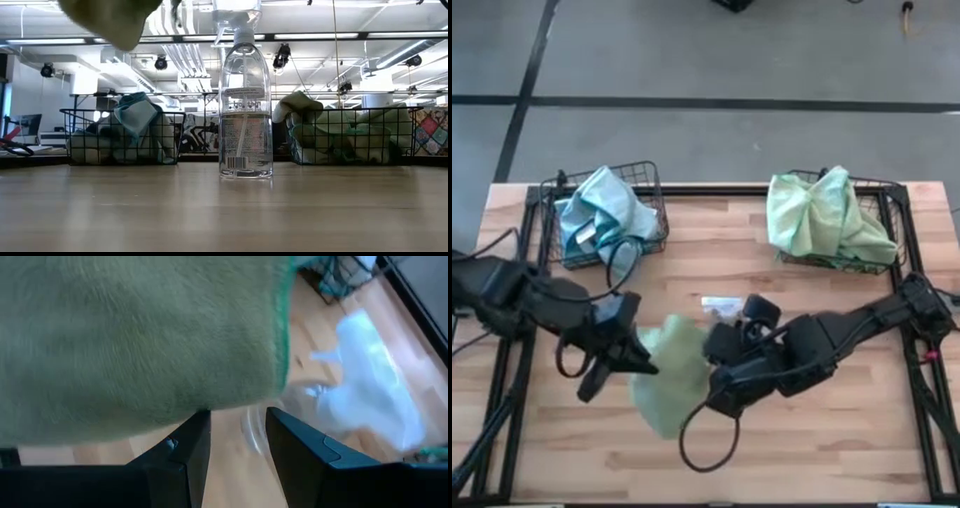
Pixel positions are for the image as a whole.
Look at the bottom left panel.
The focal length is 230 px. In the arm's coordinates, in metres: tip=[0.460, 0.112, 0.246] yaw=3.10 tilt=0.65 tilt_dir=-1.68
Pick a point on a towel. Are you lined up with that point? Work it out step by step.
Towel: pixel (140, 339)
Going straight down, the gripper lands at: (222, 439)
Offset right in the image ~ -0.049 m
Offset up in the image ~ 0.034 m
Image right, in the arm's axes = (cos(yaw), sin(yaw)) = (cos(3.10), sin(3.10)) = (-0.999, 0.042)
Image up, in the arm's axes = (-sin(yaw), cos(yaw)) = (-0.042, -0.999)
Move = offset right * image right + offset up * image up = -0.049 * (-0.999, 0.042) + 0.034 * (-0.042, -0.999) = (0.048, -0.036) m
Goal = tip + move = (0.460, 0.112) + (0.048, -0.036) = (0.508, 0.076) m
Distance to move = sqrt(0.048**2 + (-0.036)**2) = 0.060 m
Lined up (within 0.02 m)? 0.060 >= 0.02, so no
